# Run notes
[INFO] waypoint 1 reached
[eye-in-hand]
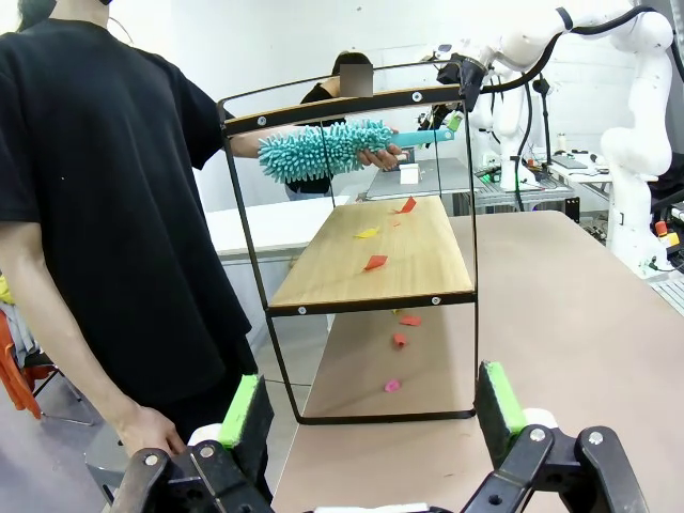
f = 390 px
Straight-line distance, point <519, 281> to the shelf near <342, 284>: 0.433 m.
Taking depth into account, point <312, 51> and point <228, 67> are 1.041 m apart.
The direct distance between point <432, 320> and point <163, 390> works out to 0.418 m.
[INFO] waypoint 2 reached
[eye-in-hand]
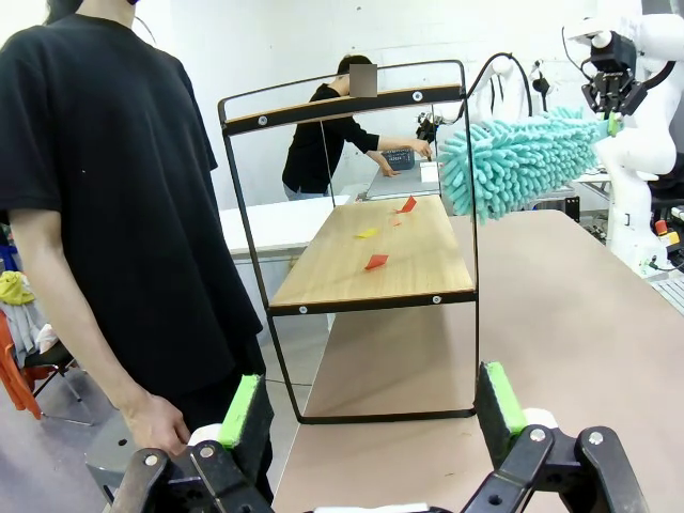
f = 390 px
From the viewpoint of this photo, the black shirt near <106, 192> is 0.382 m away.
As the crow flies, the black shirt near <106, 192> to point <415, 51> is 3.349 m.
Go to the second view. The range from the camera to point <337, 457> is 0.374 m.
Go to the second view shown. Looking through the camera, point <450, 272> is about 0.374 m away.
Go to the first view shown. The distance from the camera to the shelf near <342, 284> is 0.390 m.
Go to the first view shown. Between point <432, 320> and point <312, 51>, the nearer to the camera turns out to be point <432, 320>.
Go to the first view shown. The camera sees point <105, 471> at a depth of 0.811 m.
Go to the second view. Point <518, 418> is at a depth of 0.098 m.
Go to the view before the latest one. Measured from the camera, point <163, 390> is 0.469 m away.
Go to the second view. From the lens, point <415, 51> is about 3.058 m away.
